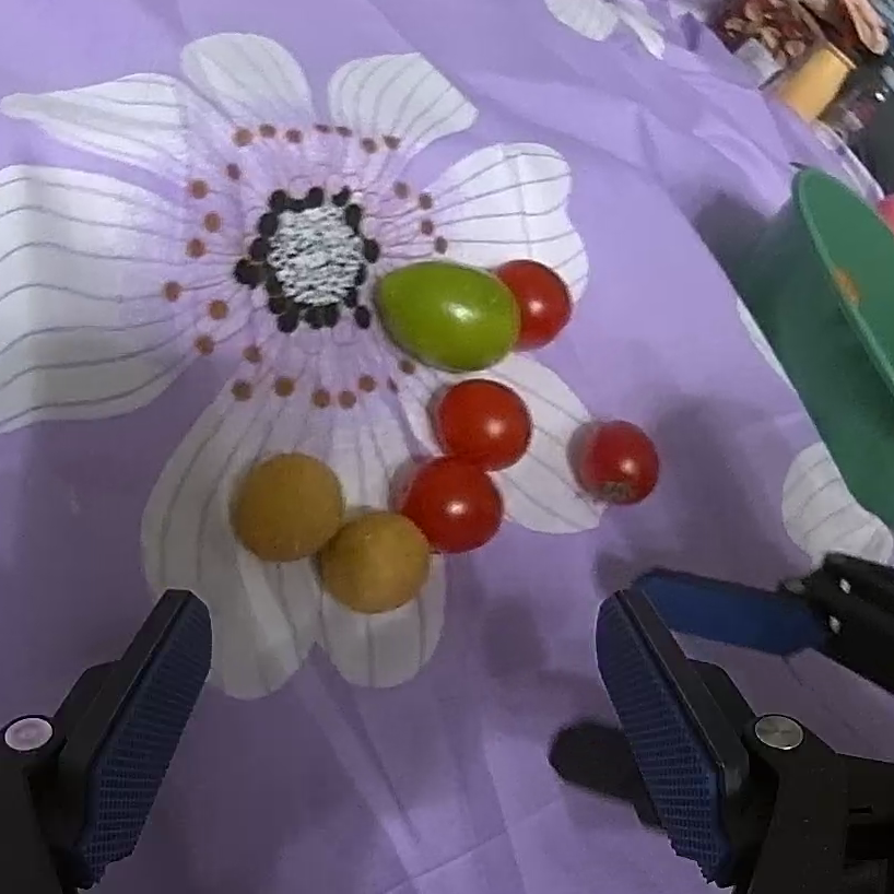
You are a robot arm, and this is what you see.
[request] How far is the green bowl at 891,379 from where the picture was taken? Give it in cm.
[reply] 21.6 centimetres
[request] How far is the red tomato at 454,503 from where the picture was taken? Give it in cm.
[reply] 17.4 centimetres
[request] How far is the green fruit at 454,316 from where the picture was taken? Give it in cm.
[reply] 20.4 centimetres
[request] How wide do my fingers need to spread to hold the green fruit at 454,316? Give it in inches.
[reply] 1.8 inches
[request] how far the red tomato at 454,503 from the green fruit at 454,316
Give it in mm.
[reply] 61 millimetres
